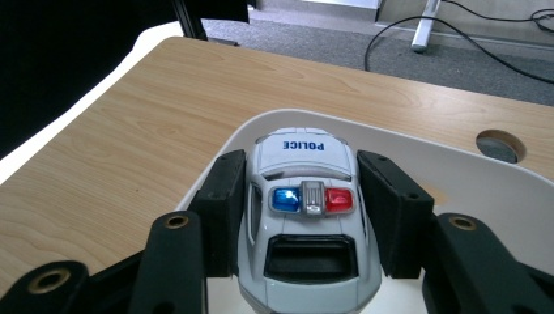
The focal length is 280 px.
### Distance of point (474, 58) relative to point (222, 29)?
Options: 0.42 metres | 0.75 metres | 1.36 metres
1.36 metres

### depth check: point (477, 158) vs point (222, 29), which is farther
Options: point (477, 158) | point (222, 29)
point (222, 29)

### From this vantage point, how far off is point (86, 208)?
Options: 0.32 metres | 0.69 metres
0.32 metres

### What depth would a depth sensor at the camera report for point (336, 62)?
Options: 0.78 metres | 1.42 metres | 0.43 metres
1.42 metres

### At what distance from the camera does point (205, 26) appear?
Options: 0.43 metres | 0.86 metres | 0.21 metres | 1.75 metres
1.75 metres

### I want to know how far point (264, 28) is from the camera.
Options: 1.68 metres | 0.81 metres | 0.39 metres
1.68 metres

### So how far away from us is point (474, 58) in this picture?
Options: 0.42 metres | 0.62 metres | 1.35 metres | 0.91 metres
1.35 metres

